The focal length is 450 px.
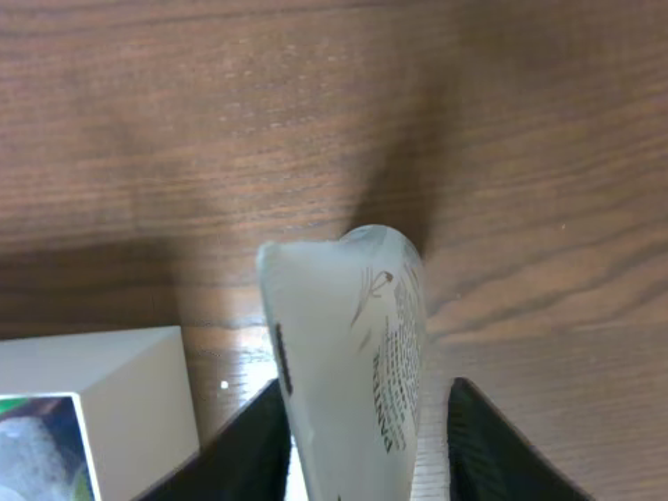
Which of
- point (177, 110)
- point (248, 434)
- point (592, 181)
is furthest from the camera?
point (177, 110)

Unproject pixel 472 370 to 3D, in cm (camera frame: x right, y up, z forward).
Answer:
(8.2, -7.0, 25.9)

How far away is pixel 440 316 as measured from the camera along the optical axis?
0.257 m

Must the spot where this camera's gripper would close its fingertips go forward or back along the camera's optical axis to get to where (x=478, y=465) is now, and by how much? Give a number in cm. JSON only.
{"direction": "back", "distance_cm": 3.2}

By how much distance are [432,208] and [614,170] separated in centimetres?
10.1

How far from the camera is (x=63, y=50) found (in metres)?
0.263

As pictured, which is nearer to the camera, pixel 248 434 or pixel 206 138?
pixel 248 434

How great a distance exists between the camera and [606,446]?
0.835 feet

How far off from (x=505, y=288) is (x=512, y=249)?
0.074ft

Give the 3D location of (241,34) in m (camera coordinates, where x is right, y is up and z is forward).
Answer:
(-0.050, 0.119, 0.250)

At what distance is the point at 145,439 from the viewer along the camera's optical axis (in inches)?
9.00

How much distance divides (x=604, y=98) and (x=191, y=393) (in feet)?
0.957

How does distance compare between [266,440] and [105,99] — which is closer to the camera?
[266,440]

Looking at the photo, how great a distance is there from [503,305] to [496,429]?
0.197 m

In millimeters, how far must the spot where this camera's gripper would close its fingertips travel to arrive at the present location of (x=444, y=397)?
186

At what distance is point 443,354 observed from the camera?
260 mm

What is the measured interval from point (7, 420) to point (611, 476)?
0.310m

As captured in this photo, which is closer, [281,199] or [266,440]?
[266,440]

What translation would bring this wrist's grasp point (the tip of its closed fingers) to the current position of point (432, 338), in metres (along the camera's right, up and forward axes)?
(0.050, -0.017, 0.165)

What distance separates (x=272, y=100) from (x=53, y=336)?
0.643 ft

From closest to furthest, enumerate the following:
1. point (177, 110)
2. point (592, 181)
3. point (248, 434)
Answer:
point (248, 434) < point (592, 181) < point (177, 110)

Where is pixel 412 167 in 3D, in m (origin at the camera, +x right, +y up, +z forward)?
(0.044, 0.046, 0.249)

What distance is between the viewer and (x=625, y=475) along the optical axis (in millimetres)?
255

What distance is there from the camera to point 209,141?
0.856ft

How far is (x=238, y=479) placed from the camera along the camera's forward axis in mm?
63

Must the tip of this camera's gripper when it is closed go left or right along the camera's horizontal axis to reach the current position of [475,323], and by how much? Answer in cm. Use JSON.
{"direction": "right", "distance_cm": 7.5}

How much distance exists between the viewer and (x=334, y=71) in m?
0.247
